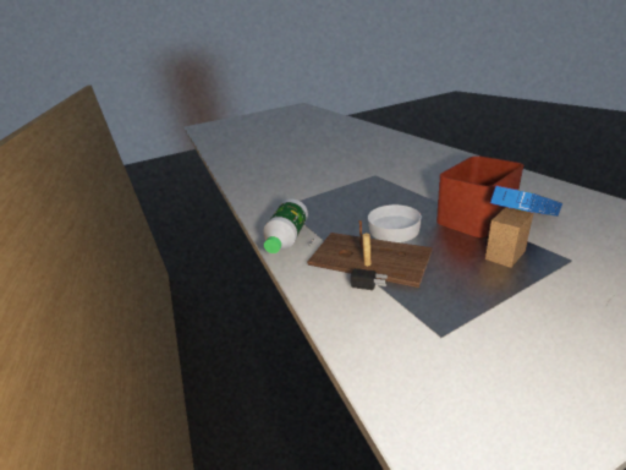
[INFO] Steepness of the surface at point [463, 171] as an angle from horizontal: 89 degrees
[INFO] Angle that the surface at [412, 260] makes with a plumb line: 90 degrees
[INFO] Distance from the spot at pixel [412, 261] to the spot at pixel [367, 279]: 0.10 meters
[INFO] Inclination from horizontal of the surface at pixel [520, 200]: 64 degrees
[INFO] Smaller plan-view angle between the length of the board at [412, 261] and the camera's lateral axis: 27 degrees
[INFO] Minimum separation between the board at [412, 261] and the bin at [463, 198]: 0.09 meters
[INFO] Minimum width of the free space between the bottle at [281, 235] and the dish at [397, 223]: 0.13 meters
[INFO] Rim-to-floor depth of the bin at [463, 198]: 0.10 meters
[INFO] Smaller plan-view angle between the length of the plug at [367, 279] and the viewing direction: 67 degrees
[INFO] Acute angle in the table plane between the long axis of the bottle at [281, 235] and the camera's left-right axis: 76 degrees
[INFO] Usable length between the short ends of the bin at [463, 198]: 0.13 meters
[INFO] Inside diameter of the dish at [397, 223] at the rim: 0.10 meters
